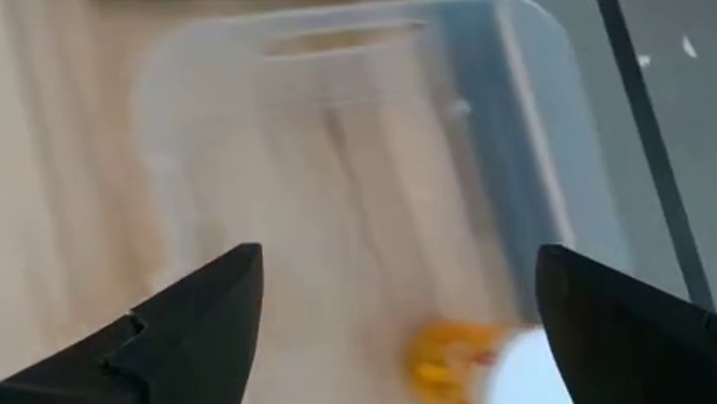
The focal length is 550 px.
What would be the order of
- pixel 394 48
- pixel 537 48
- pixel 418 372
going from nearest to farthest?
pixel 537 48 < pixel 418 372 < pixel 394 48

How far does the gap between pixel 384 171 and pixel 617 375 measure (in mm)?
169

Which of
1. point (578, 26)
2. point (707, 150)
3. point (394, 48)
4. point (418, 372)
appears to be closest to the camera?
point (418, 372)

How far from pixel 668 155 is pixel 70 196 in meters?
1.37

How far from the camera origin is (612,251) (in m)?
0.28

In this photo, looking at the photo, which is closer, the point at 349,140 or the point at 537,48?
the point at 537,48

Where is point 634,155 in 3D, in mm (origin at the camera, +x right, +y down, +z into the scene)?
(633, -106, 1257)

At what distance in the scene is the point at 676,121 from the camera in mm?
1308

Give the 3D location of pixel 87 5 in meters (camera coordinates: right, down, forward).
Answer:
(-0.106, -0.077, 0.211)

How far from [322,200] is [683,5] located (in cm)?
148.3

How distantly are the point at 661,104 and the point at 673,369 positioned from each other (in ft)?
4.70

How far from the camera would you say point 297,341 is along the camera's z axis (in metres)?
0.23

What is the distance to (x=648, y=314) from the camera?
76mm

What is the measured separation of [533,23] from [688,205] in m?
1.32

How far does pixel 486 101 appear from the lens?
252 millimetres

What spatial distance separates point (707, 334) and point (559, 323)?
0.03 meters

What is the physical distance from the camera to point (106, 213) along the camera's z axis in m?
0.21

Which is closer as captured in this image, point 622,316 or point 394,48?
point 622,316

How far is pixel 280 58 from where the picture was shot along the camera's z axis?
0.23 meters

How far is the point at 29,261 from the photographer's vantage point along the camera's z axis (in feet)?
0.65

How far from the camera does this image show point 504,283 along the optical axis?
0.26 m

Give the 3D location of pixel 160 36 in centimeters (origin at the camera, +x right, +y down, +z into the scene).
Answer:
(-8.0, -6.7, 21.9)

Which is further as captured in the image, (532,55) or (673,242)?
(673,242)
